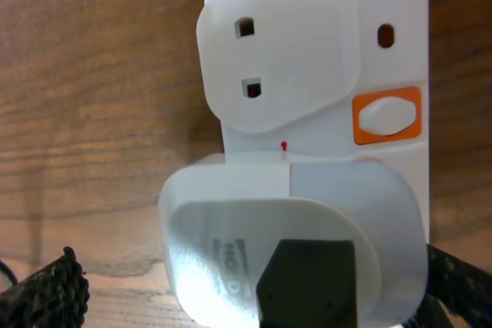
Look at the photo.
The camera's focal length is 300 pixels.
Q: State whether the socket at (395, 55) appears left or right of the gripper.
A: Right, as far as I can tell.
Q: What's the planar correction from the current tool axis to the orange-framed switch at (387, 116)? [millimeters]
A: It's 51 millimeters right and 47 millimeters up.
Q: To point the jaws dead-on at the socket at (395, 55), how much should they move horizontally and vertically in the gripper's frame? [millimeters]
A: It's 51 millimeters right and 64 millimeters up in the gripper's frame.
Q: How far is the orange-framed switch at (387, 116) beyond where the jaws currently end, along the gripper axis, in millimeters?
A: Approx. 15 millimeters.
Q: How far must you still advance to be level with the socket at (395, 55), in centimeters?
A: Estimated 1.8 centimeters.
